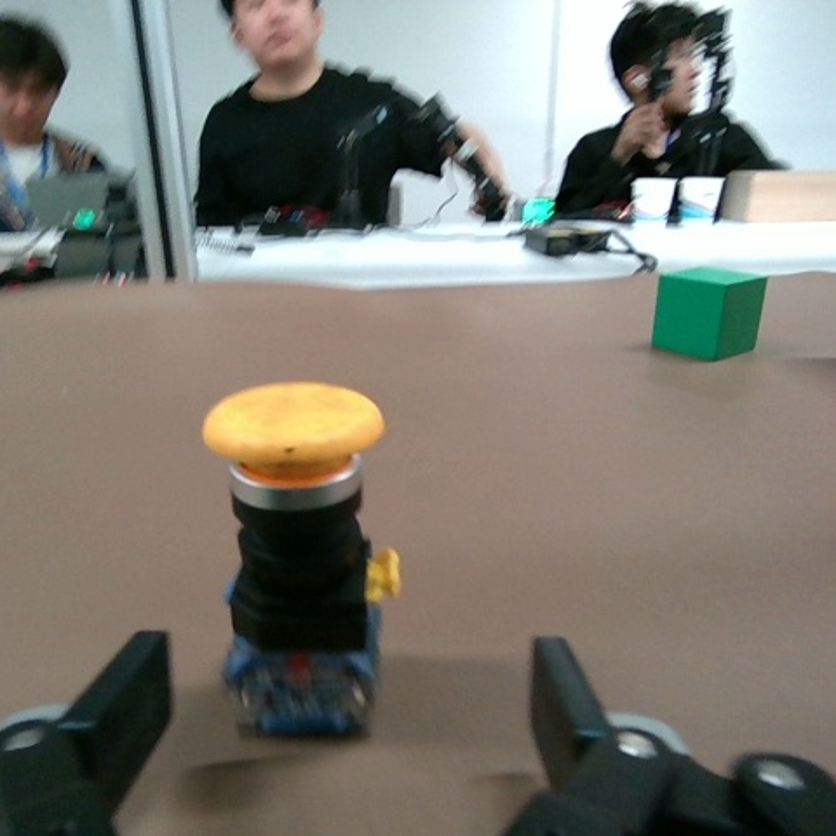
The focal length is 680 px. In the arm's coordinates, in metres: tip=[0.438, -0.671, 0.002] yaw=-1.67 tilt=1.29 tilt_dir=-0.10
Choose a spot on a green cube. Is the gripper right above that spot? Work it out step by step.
Green cube: pixel (707, 305)
Spot straight below the gripper: (351, 680)
Error right in the image ≈ 0.209 m
Error up in the image ≈ 0.291 m
Image right, in the arm's axes = (cos(yaw), sin(yaw)) = (cos(-1.67), sin(-1.67)) = (-0.099, -0.995)
Image up, in the arm's axes = (-sin(yaw), cos(yaw)) = (0.995, -0.099)
Move = error right · image right + error up · image up = 0.209 · (-0.099, -0.995) + 0.291 · (0.995, -0.099) = (0.269, -0.237) m
New position = tip + move = (0.438, -0.671) + (0.269, -0.237) = (0.707, -0.908) m
Length of the move = √(0.269² + (-0.237)²) = 0.359 m
Lined up (within 0.02 m)? 0.359 ≥ 0.02, so no
